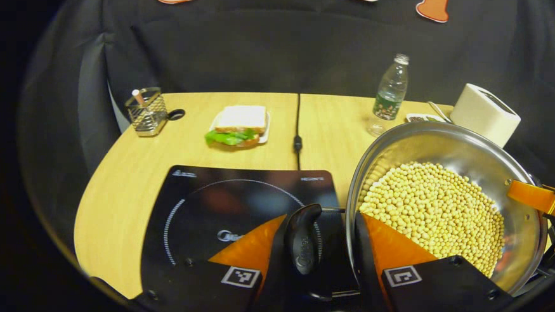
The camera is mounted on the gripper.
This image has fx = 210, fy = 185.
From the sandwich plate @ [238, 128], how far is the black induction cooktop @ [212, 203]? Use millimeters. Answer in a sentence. As the crow flies, the sandwich plate @ [238, 128] to the black induction cooktop @ [212, 203] is 188 mm.
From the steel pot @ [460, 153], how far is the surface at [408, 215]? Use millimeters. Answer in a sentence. As the crow flies, the steel pot @ [460, 153] to the surface at [408, 215] is 127 mm.
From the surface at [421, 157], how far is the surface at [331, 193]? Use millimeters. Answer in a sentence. As the crow flies, the surface at [421, 157] to the surface at [331, 193] is 140 mm.
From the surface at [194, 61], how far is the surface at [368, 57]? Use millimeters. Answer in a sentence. As the crow flies, the surface at [194, 61] to the surface at [368, 57] is 598 mm.
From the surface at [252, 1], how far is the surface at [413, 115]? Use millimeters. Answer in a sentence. As the crow flies, the surface at [252, 1] to the surface at [413, 115] is 633 mm.
